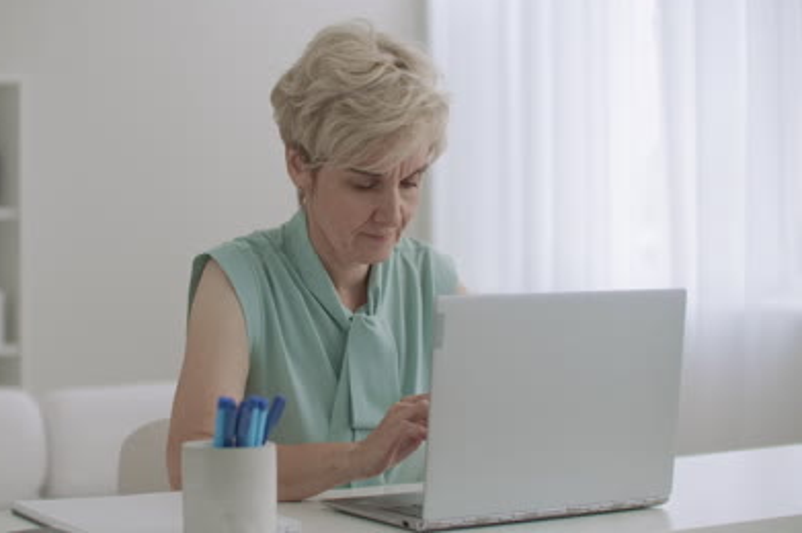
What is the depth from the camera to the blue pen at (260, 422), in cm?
124.1
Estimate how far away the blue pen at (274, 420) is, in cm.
124.7
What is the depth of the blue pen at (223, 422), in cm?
123.5
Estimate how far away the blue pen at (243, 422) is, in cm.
123.1
